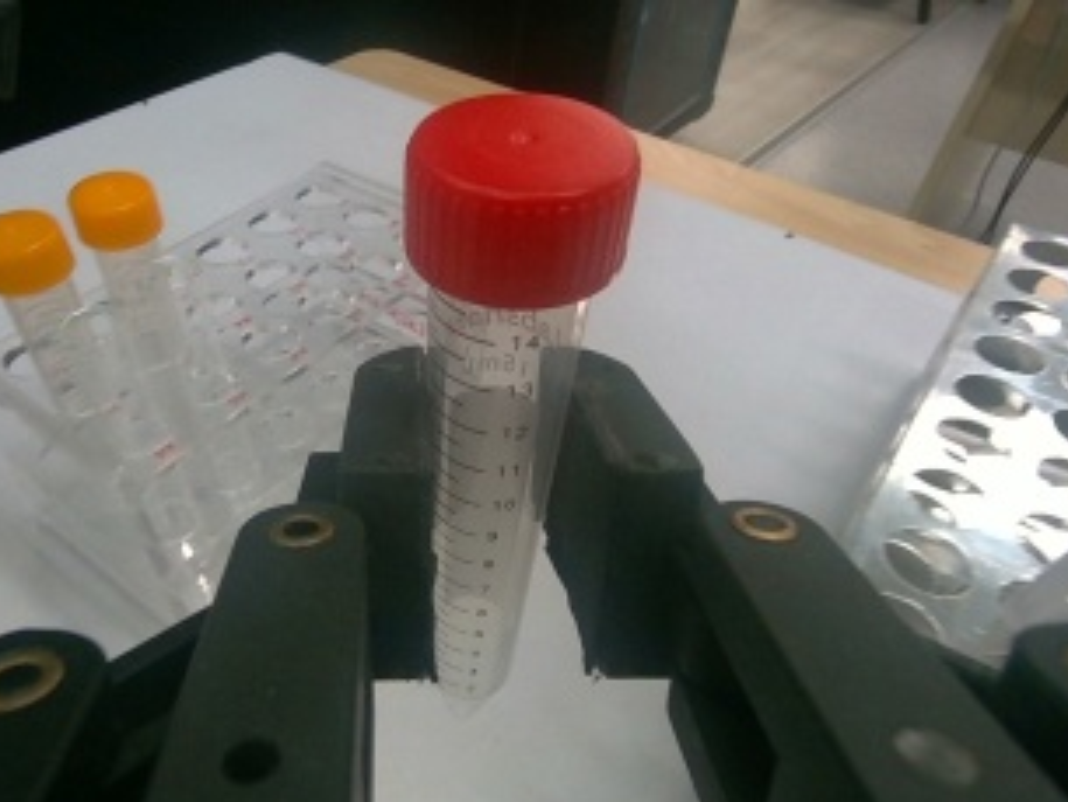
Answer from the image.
- Wider than 4 centimetres? I mean the red cap seen at <523, 162>. Reply YES or NO.
- NO
- I want to know how far the red cap seen at <523, 162> is from the camera.
- 5.9 centimetres
